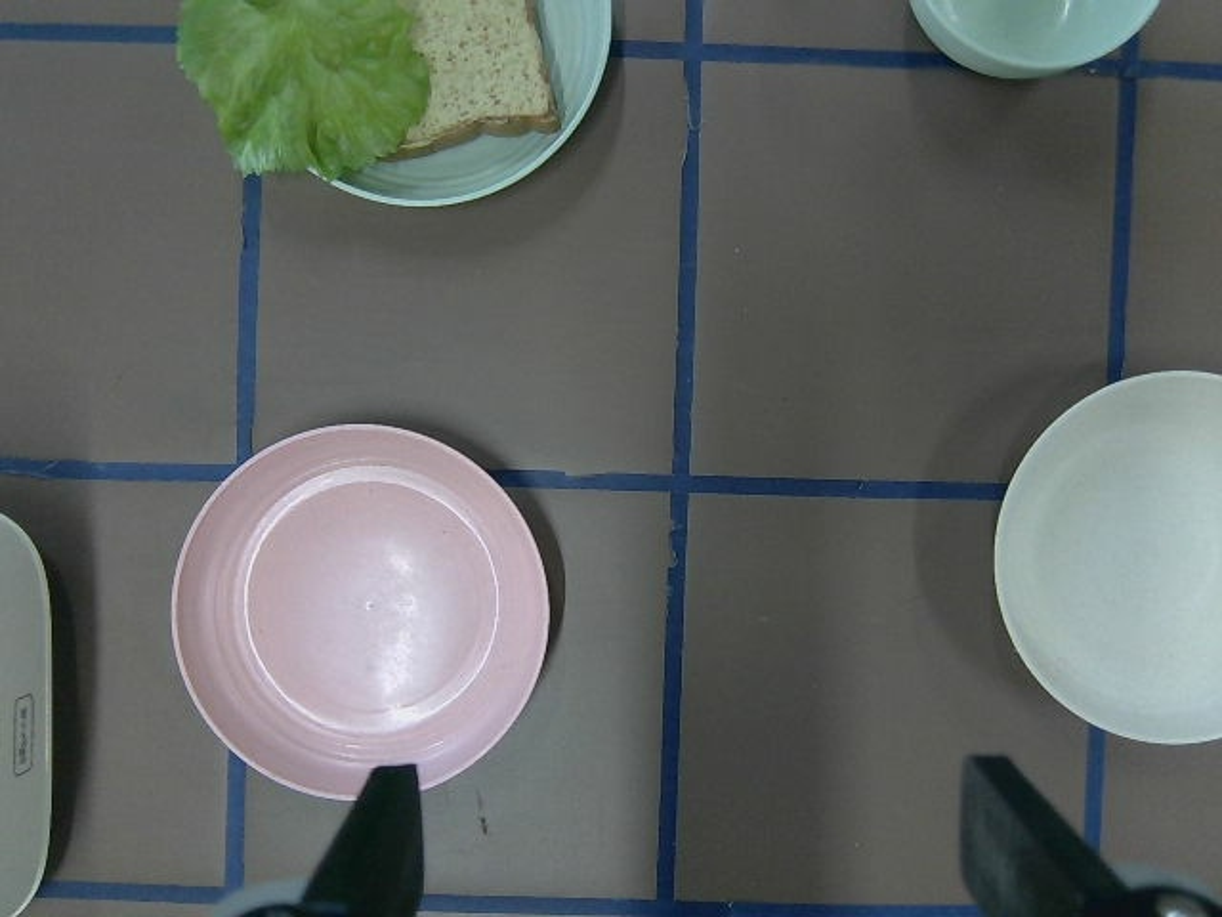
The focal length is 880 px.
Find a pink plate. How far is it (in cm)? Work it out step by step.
Location: (361, 608)
Edge pixels: (172, 612), (548, 612)
Apparent span = 548 − 172 = 376 px
Actual span ≈ 20.4 cm
Distance from the camera = focal length × actual span / apparent span = 880 × 20.4 / 376 = 47.7 cm
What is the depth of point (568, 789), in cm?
49.7
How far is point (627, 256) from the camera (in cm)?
49.1
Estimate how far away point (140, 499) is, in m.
0.49
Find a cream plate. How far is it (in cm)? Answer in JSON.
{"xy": [1127, 554], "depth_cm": 49.3}
